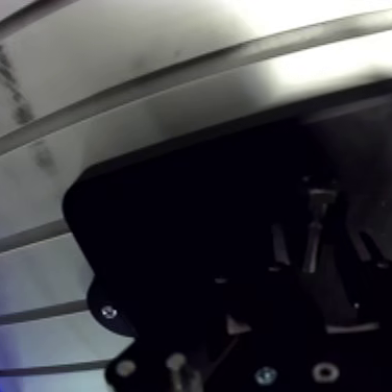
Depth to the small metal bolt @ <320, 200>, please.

15.8 centimetres.

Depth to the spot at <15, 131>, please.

18.0 centimetres.

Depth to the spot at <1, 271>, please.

21.4 centimetres.

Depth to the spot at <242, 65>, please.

15.5 centimetres.

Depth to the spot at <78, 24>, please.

15.1 centimetres.

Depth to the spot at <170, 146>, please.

16.4 centimetres.

